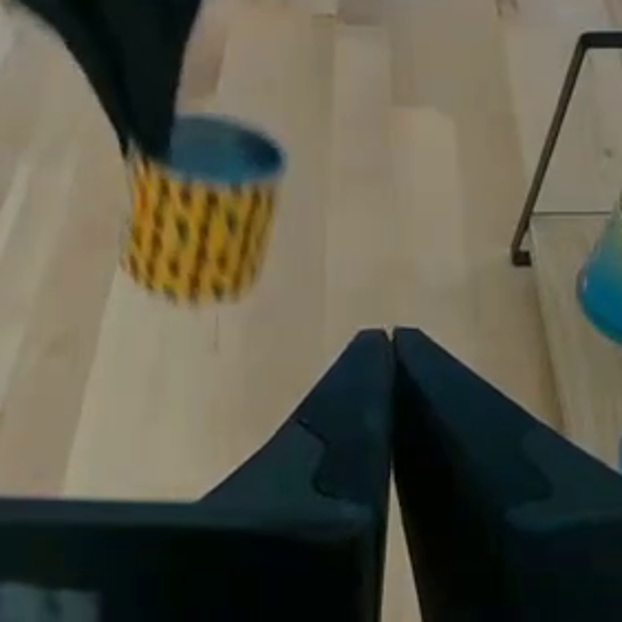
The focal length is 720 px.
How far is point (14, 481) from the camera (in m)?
0.40
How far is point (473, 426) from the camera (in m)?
0.07
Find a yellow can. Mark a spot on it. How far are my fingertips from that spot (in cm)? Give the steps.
Where the fingertips would meet: at (383, 359), depth ≈ 11.0 cm
Yellow can: at (206, 190), depth ≈ 27.5 cm
Forward = object depth - fingertip depth = 27.5 - 11.0 = 16.5 cm
Right of the fingertips ≈ -5.3 cm
Down from the fingertips ≈ -3.6 cm
Straight-line distance = √(forward² + right² + down²) = √(16.5² + (-5.3)² + (-3.6)²) = 17.7 cm
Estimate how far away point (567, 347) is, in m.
0.40
